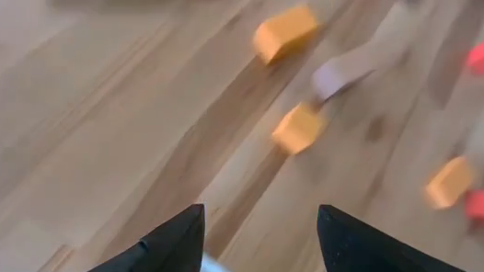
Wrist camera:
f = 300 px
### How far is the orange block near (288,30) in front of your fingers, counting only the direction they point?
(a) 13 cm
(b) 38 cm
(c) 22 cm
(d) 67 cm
c

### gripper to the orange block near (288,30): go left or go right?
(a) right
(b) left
a

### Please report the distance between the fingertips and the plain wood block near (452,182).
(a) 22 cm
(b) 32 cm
b

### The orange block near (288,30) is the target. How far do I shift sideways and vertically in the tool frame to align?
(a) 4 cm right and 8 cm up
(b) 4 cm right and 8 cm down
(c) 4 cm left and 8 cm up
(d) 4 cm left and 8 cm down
a

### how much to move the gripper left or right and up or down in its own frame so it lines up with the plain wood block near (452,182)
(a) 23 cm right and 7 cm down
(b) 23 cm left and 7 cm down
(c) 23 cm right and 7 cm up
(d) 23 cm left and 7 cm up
a

